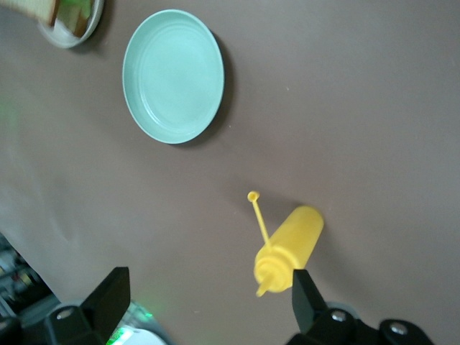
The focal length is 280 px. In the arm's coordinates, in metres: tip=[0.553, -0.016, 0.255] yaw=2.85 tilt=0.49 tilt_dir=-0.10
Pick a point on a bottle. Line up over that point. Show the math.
Bottle: pixel (292, 244)
Where the gripper would land: (307, 182)
Offset right in the picture ≈ 0.012 m (as if seen from straight overhead; perspective puts the point's pixel left of the landing spot)
Offset up in the picture ≈ -0.039 m
Picture right, in the arm's axes = (cos(yaw), sin(yaw)) = (cos(2.85), sin(2.85)) = (-0.958, 0.287)
Picture up, in the arm's axes = (-sin(yaw), cos(yaw)) = (-0.287, -0.958)
Move = offset right × picture right + offset up × picture up = 0.012 × (-0.958, 0.287) + (-0.039) × (-0.287, -0.958) = (0.000, 0.041) m
New position = tip + move = (0.553, -0.016) + (0.000, 0.041) = (0.553, 0.025) m
Distance to move = √(0.000² + 0.041²) = 0.041 m
Already lined up (within 0.02 m)? 0.041 ≥ 0.02, so no
